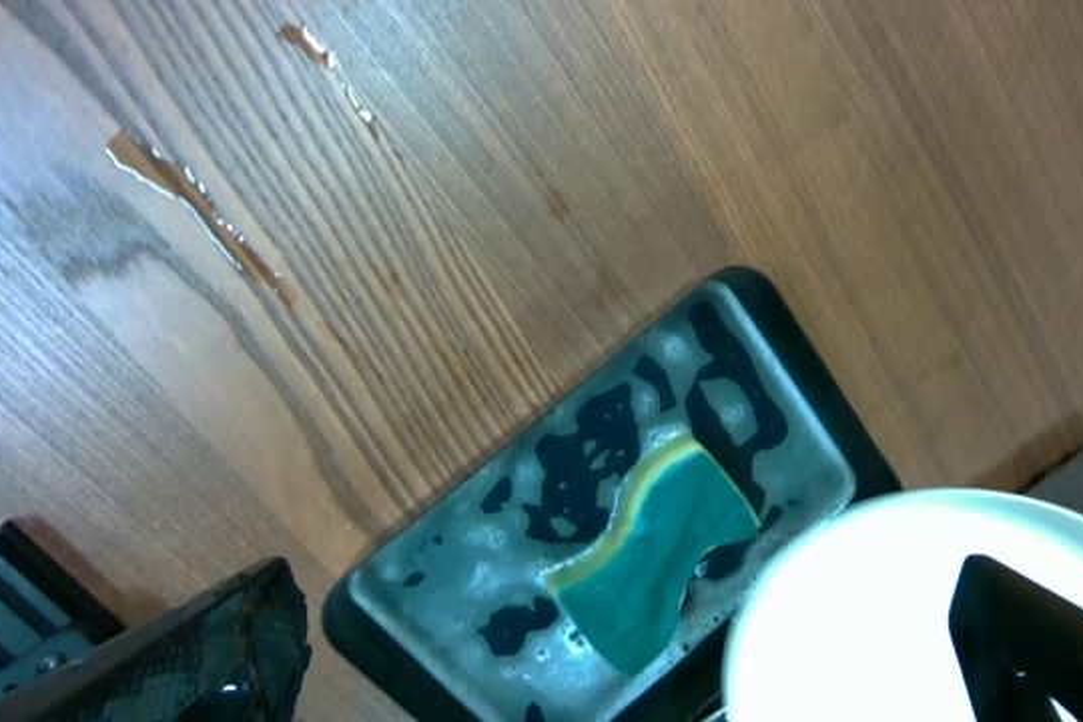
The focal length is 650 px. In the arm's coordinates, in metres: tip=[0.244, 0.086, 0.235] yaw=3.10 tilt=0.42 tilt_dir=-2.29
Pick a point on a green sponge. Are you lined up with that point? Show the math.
Green sponge: pixel (682, 512)
Where the gripper would land: (495, 366)
Error right in the picture ~ 0.102 m
Error up in the picture ~ -0.085 m
Picture right, in the arm's axes = (cos(yaw), sin(yaw)) = (cos(3.10), sin(3.10)) = (-0.999, 0.042)
Picture up, in the arm's axes = (-sin(yaw), cos(yaw)) = (-0.042, -0.999)
Move = error right * picture right + error up * picture up = 0.102 * (-0.999, 0.042) + (-0.085) * (-0.042, -0.999) = (-0.098, 0.089) m
Target = tip + move = (0.244, 0.086) + (-0.098, 0.089) = (0.146, 0.175) m
Distance to move = sqrt((-0.098)**2 + 0.089**2) = 0.132 m
Lined up (within 0.02 m)? 0.132 >= 0.02, so no
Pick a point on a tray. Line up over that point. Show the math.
Tray: pixel (448, 622)
Where the gripper would land: (495, 366)
Error right in the picture ~ -0.028 m
Error up in the picture ~ -0.136 m
Picture right, in the arm's axes = (cos(yaw), sin(yaw)) = (cos(3.10), sin(3.10)) = (-0.999, 0.042)
Picture up, in the arm's axes = (-sin(yaw), cos(yaw)) = (-0.042, -0.999)
Move = error right * picture right + error up * picture up = -0.028 * (-0.999, 0.042) + (-0.136) * (-0.042, -0.999) = (0.034, 0.135) m
Target = tip + move = (0.244, 0.086) + (0.034, 0.135) = (0.278, 0.221) m
Distance to move = sqrt(0.034**2 + 0.135**2) = 0.139 m
Already lined up (within 0.02 m)? 0.139 >= 0.02, so no
